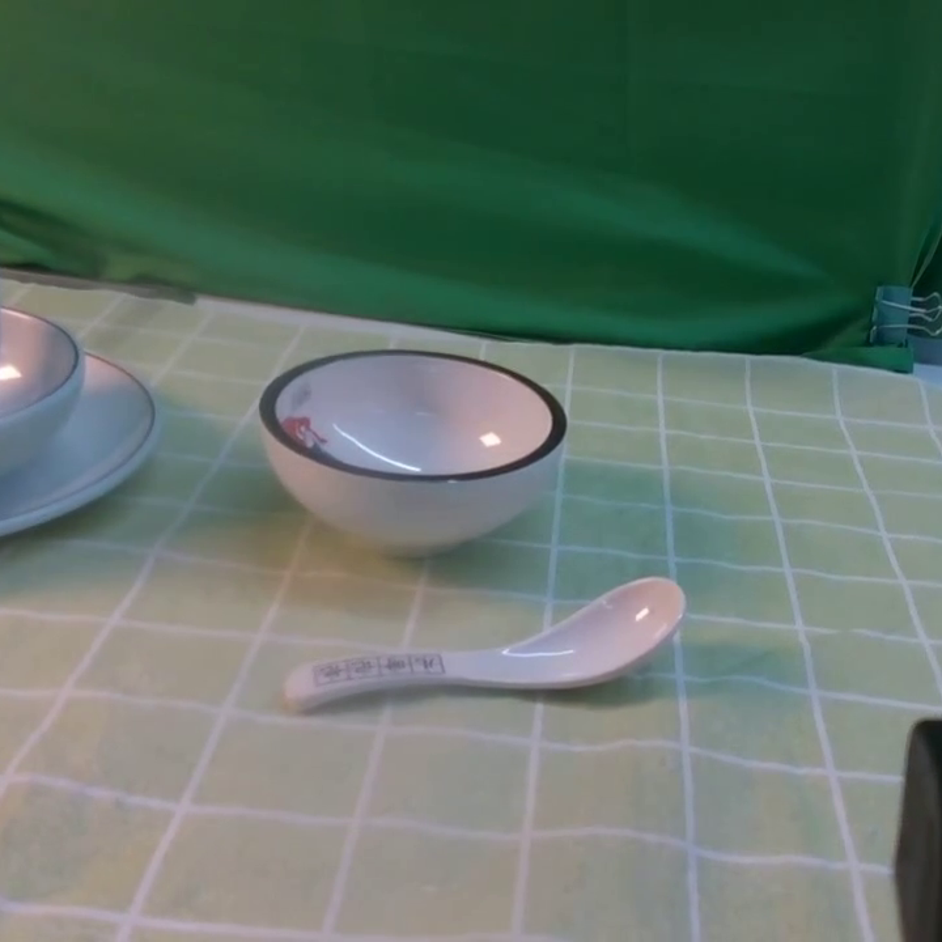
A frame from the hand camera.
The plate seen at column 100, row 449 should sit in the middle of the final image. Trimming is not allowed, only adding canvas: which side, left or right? left
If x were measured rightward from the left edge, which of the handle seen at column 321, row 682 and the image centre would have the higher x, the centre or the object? the centre
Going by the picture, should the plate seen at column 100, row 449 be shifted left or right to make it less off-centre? right
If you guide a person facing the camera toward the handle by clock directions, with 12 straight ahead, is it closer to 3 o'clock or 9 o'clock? 3 o'clock
